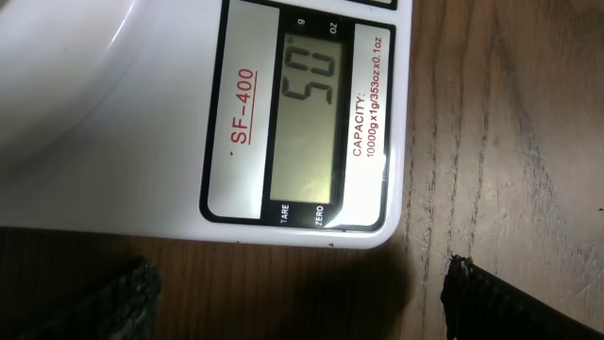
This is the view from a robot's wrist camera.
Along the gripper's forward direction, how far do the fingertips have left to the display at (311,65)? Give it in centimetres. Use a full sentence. For the fingertips to be even with the display at (311,65), the arm must advance 3.1 centimetres.
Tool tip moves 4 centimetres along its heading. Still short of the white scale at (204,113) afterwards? No
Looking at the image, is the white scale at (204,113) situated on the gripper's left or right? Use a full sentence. Aligning the TCP with the white scale at (204,113) requires a shift to the left.
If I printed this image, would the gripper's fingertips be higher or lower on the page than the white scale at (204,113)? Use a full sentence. The gripper's fingertips are lower in the image.
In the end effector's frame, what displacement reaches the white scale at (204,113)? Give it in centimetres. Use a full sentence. In the end effector's frame, the offset from the fingertips to the white scale at (204,113) is 2.8 centimetres to the left, 4.8 centimetres up and 1.7 centimetres forward.
